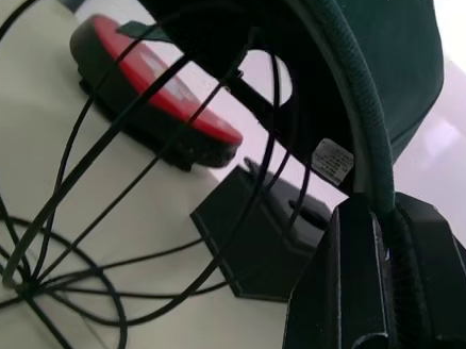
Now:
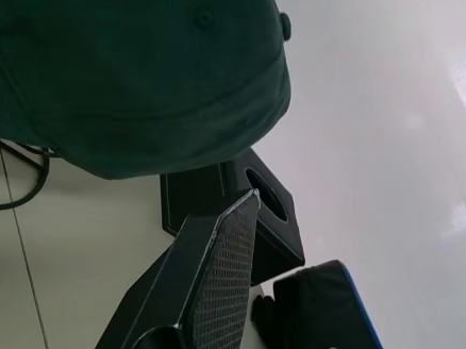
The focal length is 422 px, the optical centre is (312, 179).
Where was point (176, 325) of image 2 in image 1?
on the gripper
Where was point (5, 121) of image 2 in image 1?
moved
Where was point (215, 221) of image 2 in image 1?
on the gripper
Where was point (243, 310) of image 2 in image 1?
on the gripper
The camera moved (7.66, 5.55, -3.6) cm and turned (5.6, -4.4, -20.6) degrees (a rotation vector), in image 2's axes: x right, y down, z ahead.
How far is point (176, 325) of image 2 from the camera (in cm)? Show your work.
In image 1: it moves with the camera, so can't triangulate
Estimated depth ≈ 5.8 cm
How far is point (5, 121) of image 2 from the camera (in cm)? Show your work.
In image 1: it moved, so can't triangulate
Estimated depth ≈ 19.7 cm
